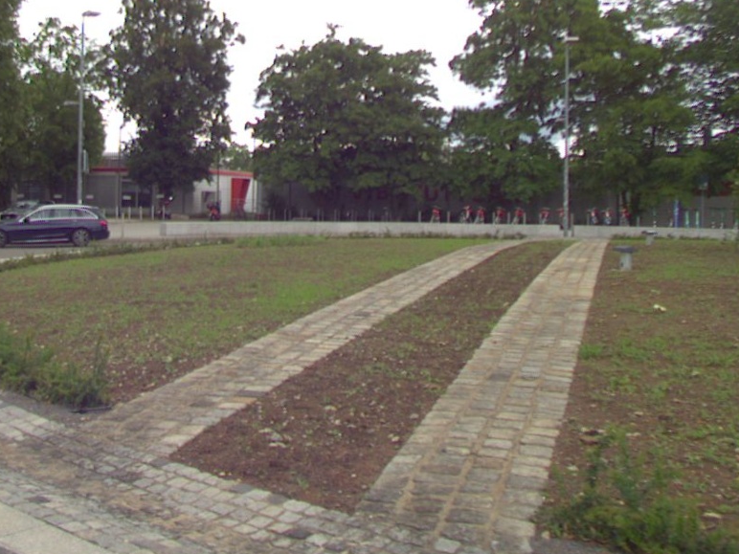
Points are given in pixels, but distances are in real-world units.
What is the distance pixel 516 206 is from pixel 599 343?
166 feet

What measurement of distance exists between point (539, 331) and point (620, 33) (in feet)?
155

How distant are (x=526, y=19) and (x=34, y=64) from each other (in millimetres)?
31230

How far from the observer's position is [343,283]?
13.7m

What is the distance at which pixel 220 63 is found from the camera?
59.8 meters

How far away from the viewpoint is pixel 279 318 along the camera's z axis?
1019 centimetres

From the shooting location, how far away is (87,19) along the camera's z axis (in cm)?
3404

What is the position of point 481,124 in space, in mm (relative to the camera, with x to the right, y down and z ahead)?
(6123, -8299, 54655)

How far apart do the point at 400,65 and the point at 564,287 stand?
1692 inches

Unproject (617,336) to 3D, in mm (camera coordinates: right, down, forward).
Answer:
(2098, 475, 8887)

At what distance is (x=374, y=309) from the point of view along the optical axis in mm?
10973

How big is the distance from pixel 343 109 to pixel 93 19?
24662 millimetres

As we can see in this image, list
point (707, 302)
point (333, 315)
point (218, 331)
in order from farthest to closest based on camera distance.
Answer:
point (707, 302)
point (333, 315)
point (218, 331)

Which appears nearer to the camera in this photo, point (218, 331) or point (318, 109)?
point (218, 331)

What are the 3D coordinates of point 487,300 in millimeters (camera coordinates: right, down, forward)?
(1361, 253, 11897)

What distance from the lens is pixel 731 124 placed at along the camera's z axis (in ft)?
171

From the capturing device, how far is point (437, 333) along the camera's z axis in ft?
30.5

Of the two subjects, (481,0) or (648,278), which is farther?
(481,0)

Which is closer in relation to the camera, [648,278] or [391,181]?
[648,278]

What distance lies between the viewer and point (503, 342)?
8.57 metres

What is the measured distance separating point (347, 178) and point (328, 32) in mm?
8801

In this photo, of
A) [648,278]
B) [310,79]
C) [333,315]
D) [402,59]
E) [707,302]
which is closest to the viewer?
[333,315]

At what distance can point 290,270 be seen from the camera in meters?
15.6
